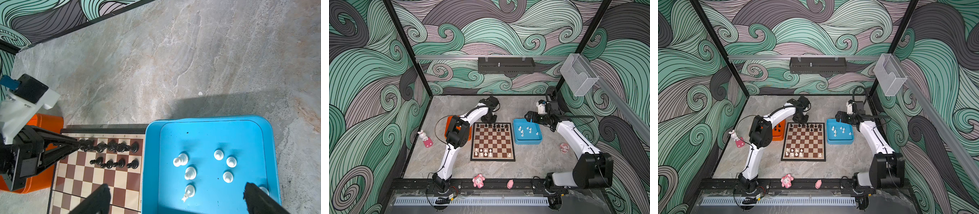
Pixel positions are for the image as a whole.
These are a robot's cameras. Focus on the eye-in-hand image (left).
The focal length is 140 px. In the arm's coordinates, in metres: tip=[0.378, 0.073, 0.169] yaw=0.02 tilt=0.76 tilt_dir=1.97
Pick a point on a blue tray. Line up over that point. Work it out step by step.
Blue tray: at (208, 130)
Spot straight below the gripper: (205, 164)
Error right in the picture: about 0.007 m
Error up in the picture: about 0.055 m
Picture right, in the arm's axes = (cos(yaw), sin(yaw)) = (cos(0.02), sin(0.02)) = (1.000, 0.020)
Picture up, in the arm's axes = (-sin(yaw), cos(yaw)) = (-0.020, 1.000)
Move = error right * picture right + error up * picture up = 0.007 * (1.000, 0.020) + 0.055 * (-0.020, 1.000) = (0.006, 0.055) m
Goal = tip + move = (0.378, 0.073) + (0.006, 0.055) = (0.384, 0.128) m
Distance to move = sqrt(0.006^2 + 0.055^2) = 0.055 m
Lined up before moving (within 0.02 m)? 0.055 >= 0.02, so no
